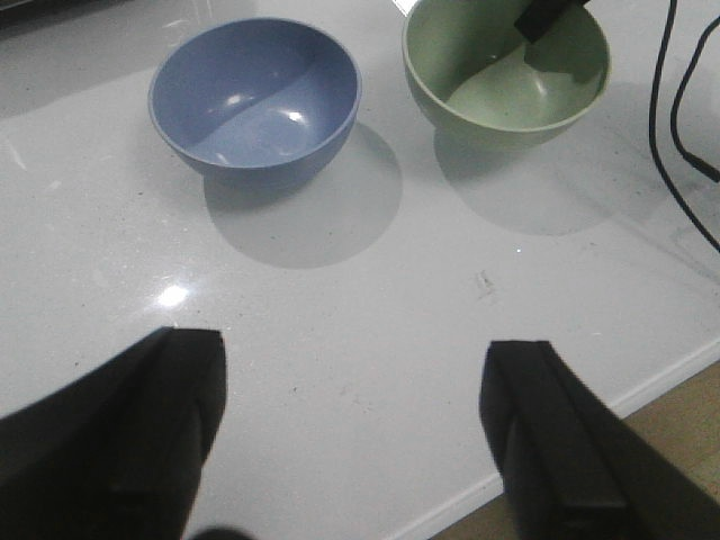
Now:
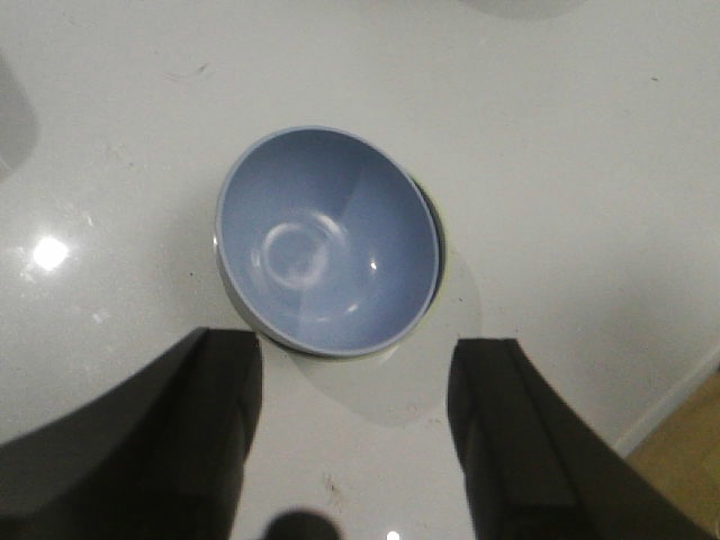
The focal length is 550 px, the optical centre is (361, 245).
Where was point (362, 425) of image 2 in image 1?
[517, 236]
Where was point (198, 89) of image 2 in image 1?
out of view
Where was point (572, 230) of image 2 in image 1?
out of view
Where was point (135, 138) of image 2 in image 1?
[332, 20]
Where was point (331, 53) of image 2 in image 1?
out of view
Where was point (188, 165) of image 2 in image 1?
[373, 39]
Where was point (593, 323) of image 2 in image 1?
out of view
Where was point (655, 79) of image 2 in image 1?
out of view
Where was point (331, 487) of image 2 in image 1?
[485, 278]
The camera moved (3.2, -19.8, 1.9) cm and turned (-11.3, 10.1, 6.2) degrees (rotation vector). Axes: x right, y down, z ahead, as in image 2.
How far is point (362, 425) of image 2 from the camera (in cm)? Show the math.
In image 1: (517, 236)
Lens distortion: small
Corrected for the turn = (517, 236) rotated by (11.3, -10.1, -6.2) degrees = (411, 116)
Shift in y = 116 - 425 = -309 px
Pixels from centre = 116 - 245 = -129 px
Depth = (focal length * move down - pixels from centre * move ahead) / shift = (550 * (-19.8) - (-129) * 1.9) / (-309) = (-10890 - (-245.1)) / (-309) = -10644.9 / (-309) = 34.4 cm
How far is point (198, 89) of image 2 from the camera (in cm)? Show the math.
In image 1: out of view, so can't triangulate
Depth by eye: about 41.6 cm
